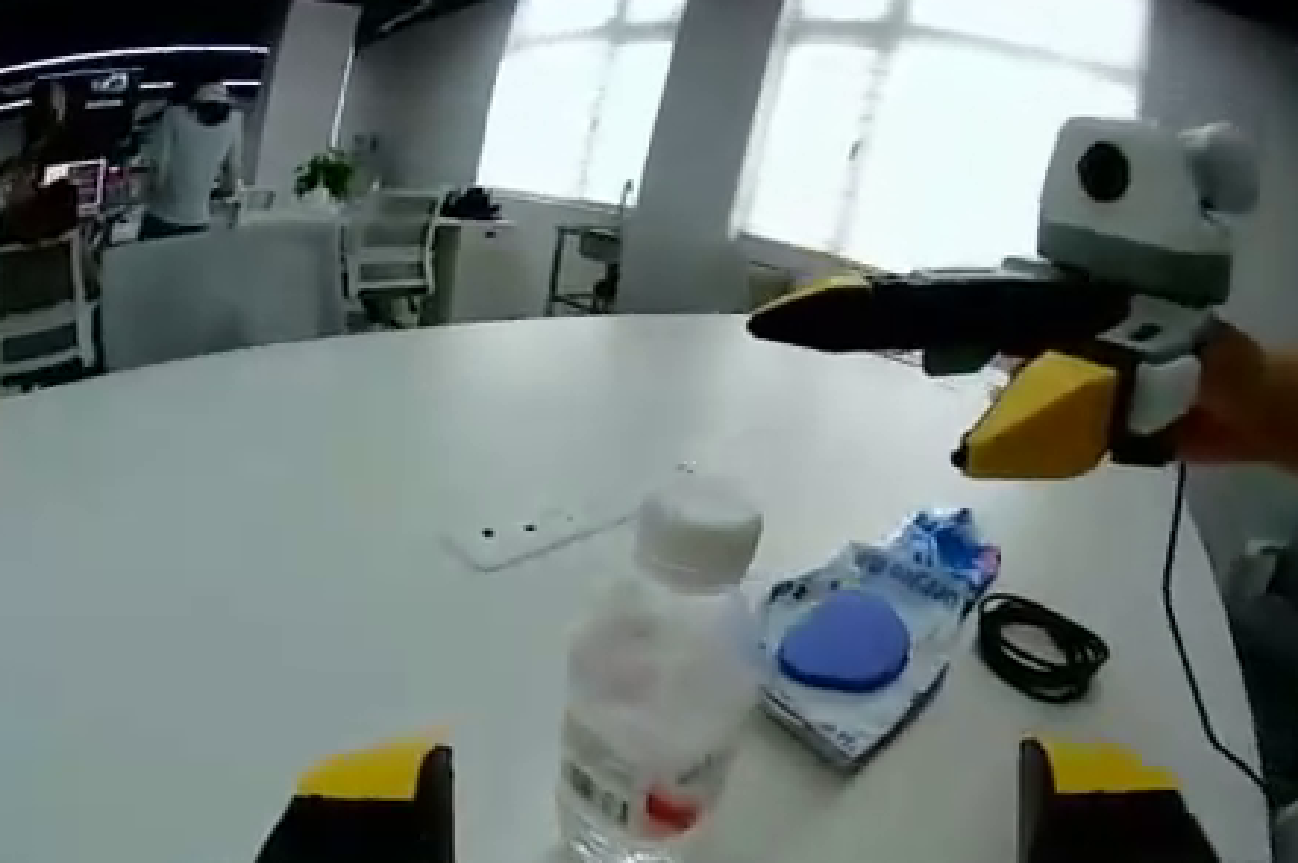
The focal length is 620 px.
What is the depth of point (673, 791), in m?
0.171
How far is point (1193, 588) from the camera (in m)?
0.618
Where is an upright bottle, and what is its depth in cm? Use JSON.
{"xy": [656, 697], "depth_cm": 16.0}
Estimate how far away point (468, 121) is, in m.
3.852
